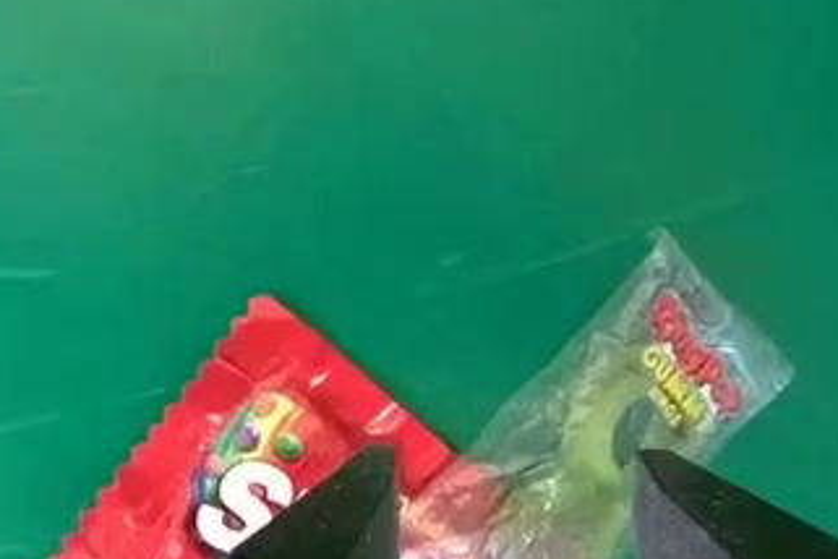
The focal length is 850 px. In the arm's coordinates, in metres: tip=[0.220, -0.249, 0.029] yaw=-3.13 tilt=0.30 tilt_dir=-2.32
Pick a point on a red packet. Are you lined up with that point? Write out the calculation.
Red packet: pixel (275, 411)
Going straight down, the gripper lands at: (470, 432)
Offset right in the picture ~ -0.031 m
Offset up in the picture ~ 0.005 m
Picture right, in the arm's axes = (cos(yaw), sin(yaw)) = (cos(-3.13), sin(-3.13)) = (-1.000, -0.012)
Picture up, in the arm's axes = (-sin(yaw), cos(yaw)) = (0.012, -1.000)
Move = offset right * picture right + offset up * picture up = -0.031 * (-1.000, -0.012) + 0.005 * (0.012, -1.000) = (0.031, -0.005) m
Target = tip + move = (0.220, -0.249) + (0.031, -0.005) = (0.251, -0.254) m
Length of the move = sqrt(0.031**2 + (-0.005)**2) = 0.031 m
Lined up (within 0.02 m)? 0.031 >= 0.02, so no
